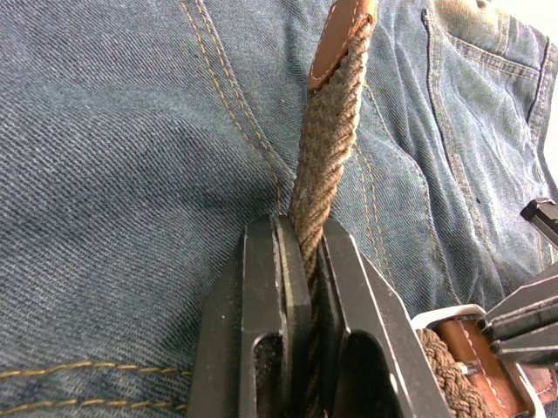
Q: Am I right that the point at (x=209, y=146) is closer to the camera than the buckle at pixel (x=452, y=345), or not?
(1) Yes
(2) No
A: 1
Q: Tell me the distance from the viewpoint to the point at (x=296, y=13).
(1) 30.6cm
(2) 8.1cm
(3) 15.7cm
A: 3
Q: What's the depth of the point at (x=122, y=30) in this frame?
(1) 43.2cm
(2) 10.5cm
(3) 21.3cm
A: 2
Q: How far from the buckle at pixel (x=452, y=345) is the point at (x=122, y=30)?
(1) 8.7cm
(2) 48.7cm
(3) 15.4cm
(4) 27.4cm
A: 3
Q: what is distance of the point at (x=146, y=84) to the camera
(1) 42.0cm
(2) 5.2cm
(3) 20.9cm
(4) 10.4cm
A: 4
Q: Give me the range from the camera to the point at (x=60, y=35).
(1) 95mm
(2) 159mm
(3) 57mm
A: 1
